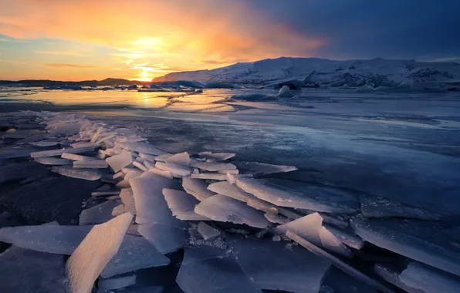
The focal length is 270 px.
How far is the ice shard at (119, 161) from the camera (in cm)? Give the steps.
Edge pixels: (109, 166), (131, 155)
Real size: about 18.9 cm
Apparent size = sqrt((131 - 109)^2 + (166 - 155)^2) = 25 px
Distance from the camera = focal length * real size / apparent size = 270 * 18.9 / 25 = 204.1 cm
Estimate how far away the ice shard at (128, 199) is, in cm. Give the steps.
Edge pixels: (126, 187), (133, 214)
Real size: about 15.2 cm
Apparent size = sqrt((133 - 126)^2 + (214 - 187)^2) = 28 px
Distance from the camera = focal length * real size / apparent size = 270 * 15.2 / 28 = 146.6 cm
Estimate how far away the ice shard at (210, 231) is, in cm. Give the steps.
Edge pixels: (197, 224), (218, 236)
Real size: about 10.2 cm
Apparent size = sqrt((218 - 197)^2 + (236 - 224)^2) = 24 px
Distance from the camera = focal length * real size / apparent size = 270 * 10.2 / 24 = 114.8 cm
